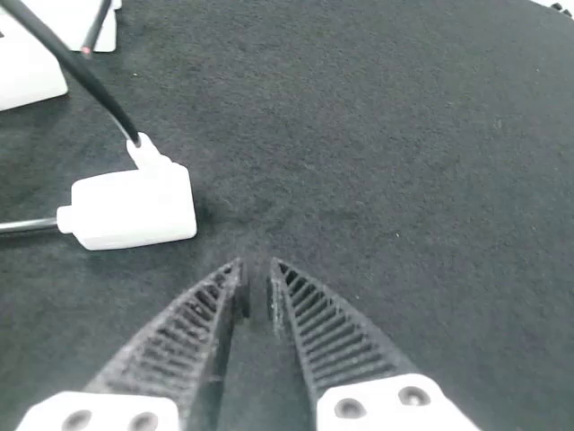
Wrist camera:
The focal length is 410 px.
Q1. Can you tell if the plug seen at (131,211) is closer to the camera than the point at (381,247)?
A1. yes

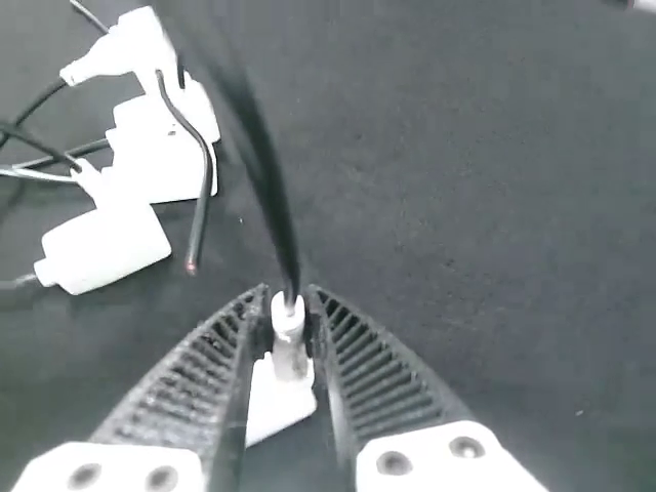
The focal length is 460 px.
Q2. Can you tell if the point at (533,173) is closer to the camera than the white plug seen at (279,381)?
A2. no

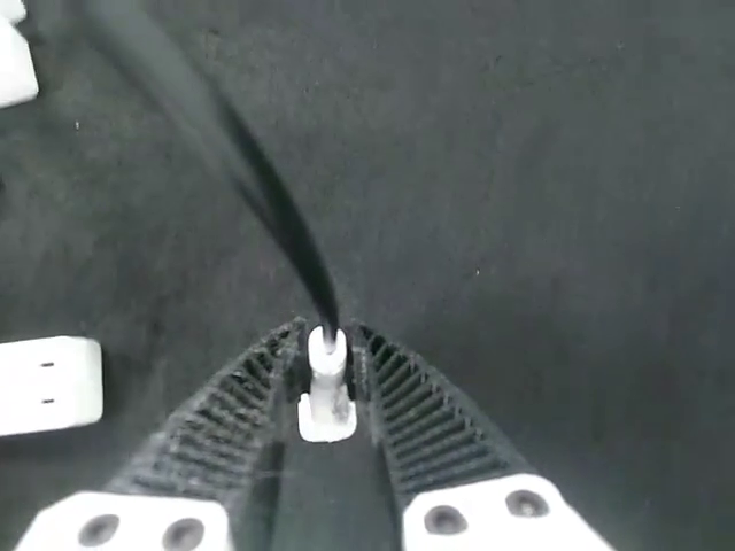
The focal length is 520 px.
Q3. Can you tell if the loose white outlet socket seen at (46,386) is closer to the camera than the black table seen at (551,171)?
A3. yes

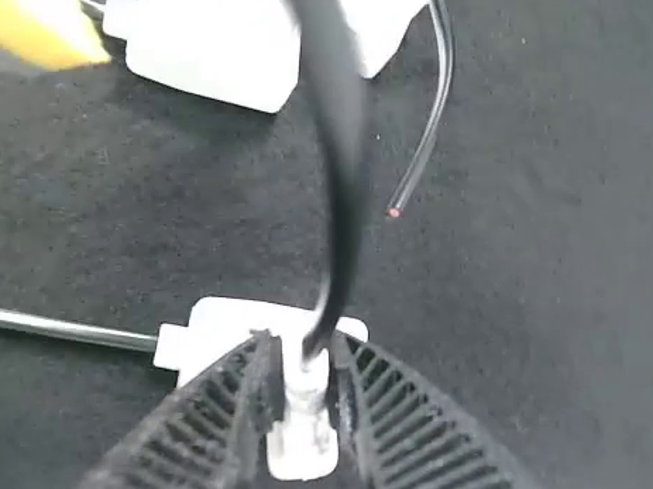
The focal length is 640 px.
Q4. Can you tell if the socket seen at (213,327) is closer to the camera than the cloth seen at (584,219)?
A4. yes

